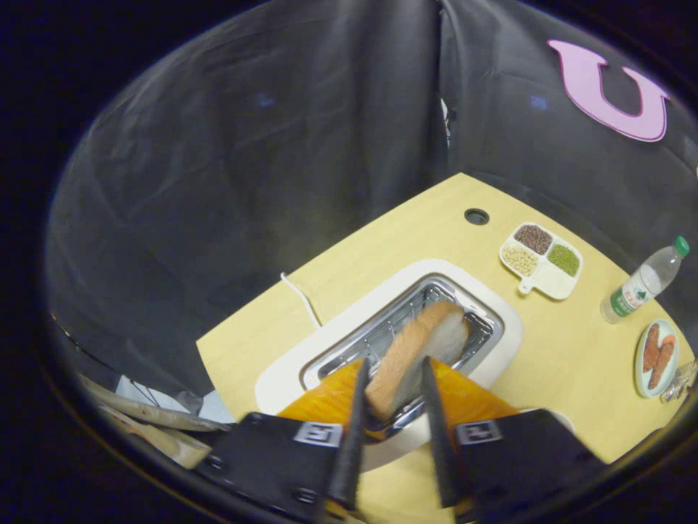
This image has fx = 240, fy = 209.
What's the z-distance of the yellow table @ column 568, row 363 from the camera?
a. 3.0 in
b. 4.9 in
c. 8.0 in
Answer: c. 8.0 in
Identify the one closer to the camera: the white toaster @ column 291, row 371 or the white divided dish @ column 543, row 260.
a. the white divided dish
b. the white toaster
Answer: b. the white toaster
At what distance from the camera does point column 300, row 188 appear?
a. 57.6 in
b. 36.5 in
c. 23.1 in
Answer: c. 23.1 in
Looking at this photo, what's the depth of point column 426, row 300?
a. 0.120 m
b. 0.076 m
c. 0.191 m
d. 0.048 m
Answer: c. 0.191 m
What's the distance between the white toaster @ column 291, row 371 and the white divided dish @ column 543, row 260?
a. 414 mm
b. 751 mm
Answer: a. 414 mm
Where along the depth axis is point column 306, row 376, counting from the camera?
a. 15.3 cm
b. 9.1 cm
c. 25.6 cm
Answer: a. 15.3 cm
